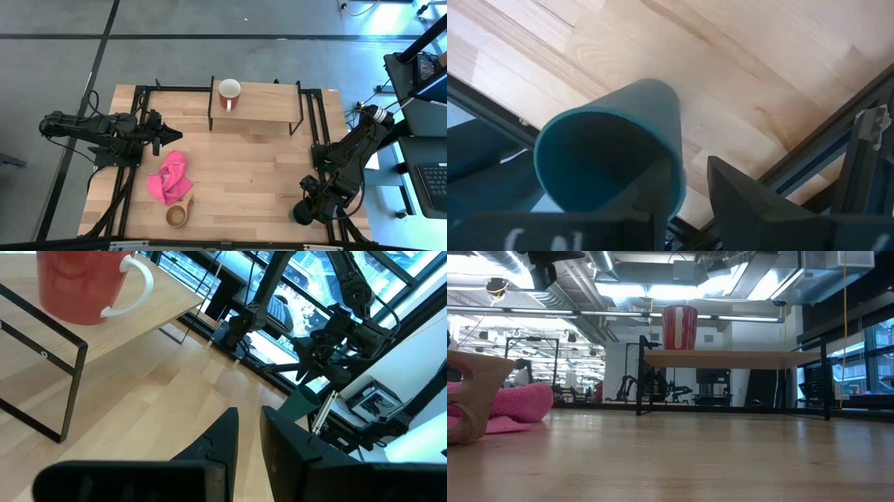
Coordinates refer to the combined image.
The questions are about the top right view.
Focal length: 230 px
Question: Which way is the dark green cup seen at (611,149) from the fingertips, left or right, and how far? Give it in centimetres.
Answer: Probably 5.1 cm to the left.

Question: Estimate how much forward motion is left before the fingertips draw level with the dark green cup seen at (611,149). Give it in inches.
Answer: Estimated 1.8 in.

